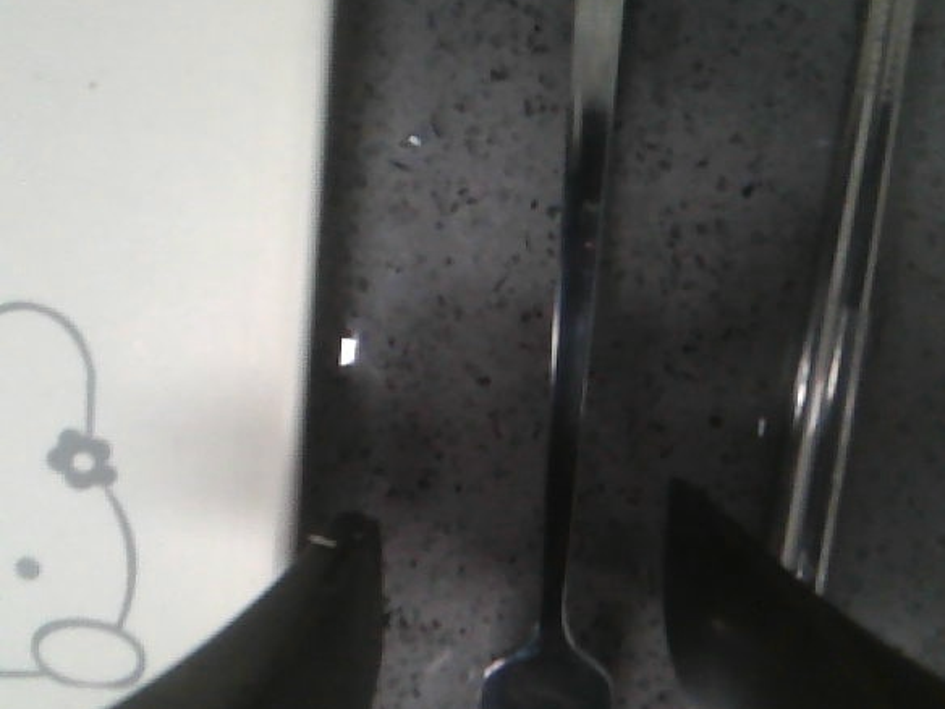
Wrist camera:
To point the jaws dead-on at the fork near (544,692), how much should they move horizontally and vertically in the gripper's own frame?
right by 0.3 cm, down by 4.4 cm
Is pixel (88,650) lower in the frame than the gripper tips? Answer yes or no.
yes
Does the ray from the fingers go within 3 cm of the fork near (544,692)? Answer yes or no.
no
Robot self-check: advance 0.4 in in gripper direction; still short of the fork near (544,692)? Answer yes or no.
yes
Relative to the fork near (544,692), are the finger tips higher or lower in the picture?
higher
